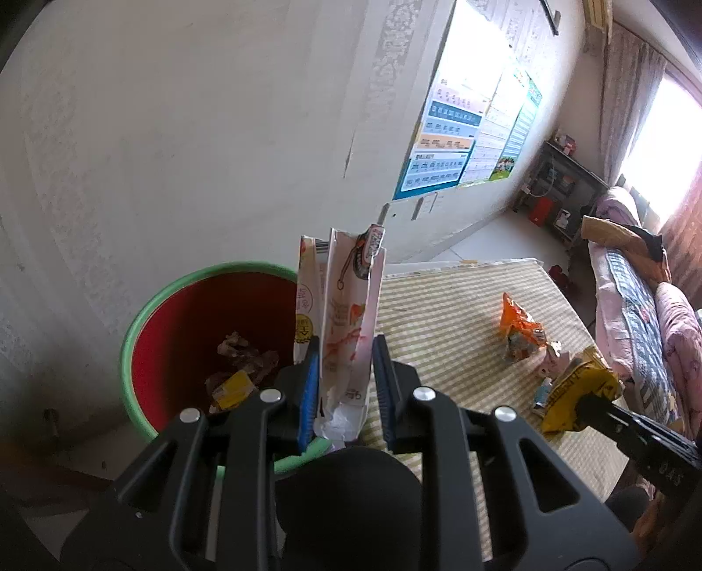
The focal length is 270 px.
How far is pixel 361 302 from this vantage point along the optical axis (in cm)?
11.8

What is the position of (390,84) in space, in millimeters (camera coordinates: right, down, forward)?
(77, -364, 411)

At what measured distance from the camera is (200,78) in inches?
8.62

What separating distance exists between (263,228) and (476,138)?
787mm

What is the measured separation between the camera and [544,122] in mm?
1309

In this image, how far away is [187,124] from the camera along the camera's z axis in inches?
9.91

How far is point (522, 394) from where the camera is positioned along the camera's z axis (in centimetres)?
28.8

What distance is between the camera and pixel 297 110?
1.128 ft

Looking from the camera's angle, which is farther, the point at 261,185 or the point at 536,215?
the point at 536,215

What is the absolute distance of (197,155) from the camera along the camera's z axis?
0.291 meters

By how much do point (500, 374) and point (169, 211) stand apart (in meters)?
0.511

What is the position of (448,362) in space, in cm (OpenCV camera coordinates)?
(12.3, 10.5, 30.9)

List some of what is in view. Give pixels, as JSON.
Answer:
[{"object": "bed", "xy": [635, 307]}]

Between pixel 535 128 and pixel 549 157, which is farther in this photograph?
pixel 549 157

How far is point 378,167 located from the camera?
0.566m

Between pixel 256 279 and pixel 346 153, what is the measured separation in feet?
0.997

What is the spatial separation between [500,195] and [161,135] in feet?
5.918

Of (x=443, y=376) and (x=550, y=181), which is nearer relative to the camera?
(x=443, y=376)
